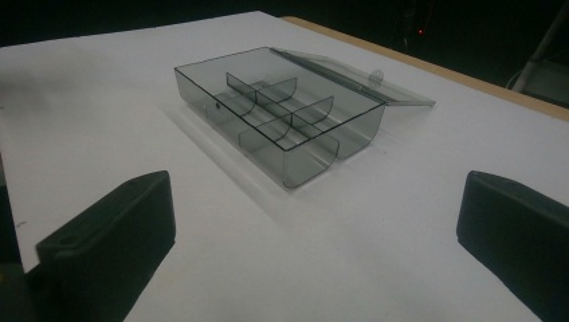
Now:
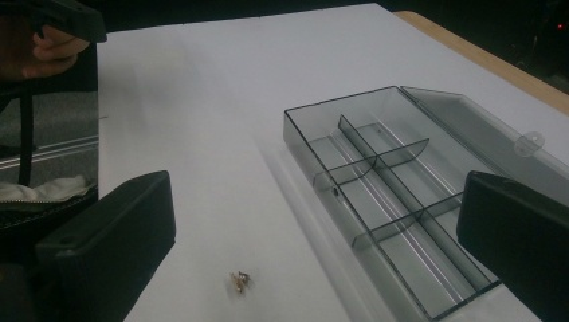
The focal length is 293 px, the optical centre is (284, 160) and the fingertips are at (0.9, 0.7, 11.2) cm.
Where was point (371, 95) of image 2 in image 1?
[247, 55]
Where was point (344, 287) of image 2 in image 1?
[239, 176]
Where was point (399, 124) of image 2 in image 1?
[277, 77]
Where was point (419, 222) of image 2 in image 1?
[294, 128]
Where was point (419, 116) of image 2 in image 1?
[290, 66]
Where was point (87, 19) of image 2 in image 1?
out of view
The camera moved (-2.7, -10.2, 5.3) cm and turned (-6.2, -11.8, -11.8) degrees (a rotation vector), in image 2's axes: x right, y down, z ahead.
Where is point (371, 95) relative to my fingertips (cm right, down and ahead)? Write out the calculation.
In image 1: (247, 55)
Lens distortion: small
Corrected for the turn = (247, 55) rotated by (6.2, 11.8, 11.8) degrees = (334, 18)
Disparity in y = 18 - 95 = -77 px
Pixels from centre = 18 - 160 = -142 px
Depth = (focal length × move down - pixels from centre × move ahead) / disparity = (293 × (-10.2) - (-142) × 5.3) / (-77) = (-2988.6 - (-752.6)) / (-77) = -2236 / (-77) = 29.0 cm
Right of the camera = (x - centre x) × depth / focal length = (371 - 284) × 29.0 / 293 = 8.6 cm
Down from the camera = (y - centre y) × depth / focal length = (95 - 160) × 29.0 / 293 = -6.4 cm
From the fingertips = (right, down, depth) - fingertips = (8.6, -6.4, 29.0) - (0.9, 0.7, 11.2) = (7.7, -7.1, 17.8) cm
If I closed now, would that point be between the fingertips? no
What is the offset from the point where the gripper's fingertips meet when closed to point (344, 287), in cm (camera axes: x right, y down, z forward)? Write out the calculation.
In image 1: (239, 176)
Lens distortion: small
Corrected for the turn = (239, 176) rotated by (6.2, 11.8, 11.8) degrees = (300, 141)
Disparity in y = 141 - 287 = -146 px
Pixels from centre = 141 - 160 = -19 px
Depth = (focal length × move down - pixels from centre × move ahead) / disparity = (293 × (-10.2) - (-19) × 5.3) / (-146) = (-2988.6 - (-100.7)) / (-146) = -2887.9 / (-146) = 19.8 cm
Right of the camera = (x - centre x) × depth / focal length = (344 - 284) × 19.8 / 293 = 4.1 cm
Down from the camera = (y - centre y) × depth / focal length = (287 - 160) × 19.8 / 293 = 8.6 cm
From the fingertips = (right, down, depth) - fingertips = (4.1, 8.6, 19.8) - (0.9, 0.7, 11.2) = (3.2, 7.9, 8.6) cm
If I closed now, would that point be between the fingertips? no
